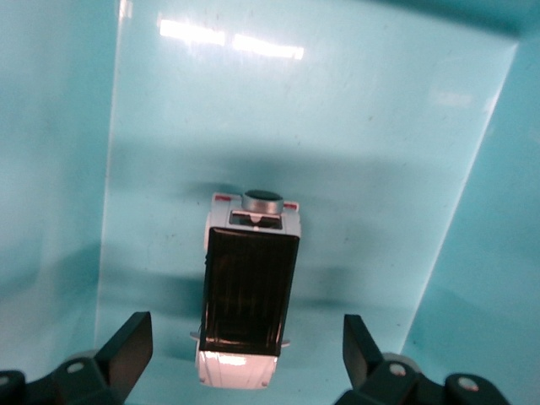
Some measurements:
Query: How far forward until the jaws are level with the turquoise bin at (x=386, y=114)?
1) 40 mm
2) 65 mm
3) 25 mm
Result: 1) 40 mm
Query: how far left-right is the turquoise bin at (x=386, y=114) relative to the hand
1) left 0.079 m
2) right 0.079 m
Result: 2) right 0.079 m
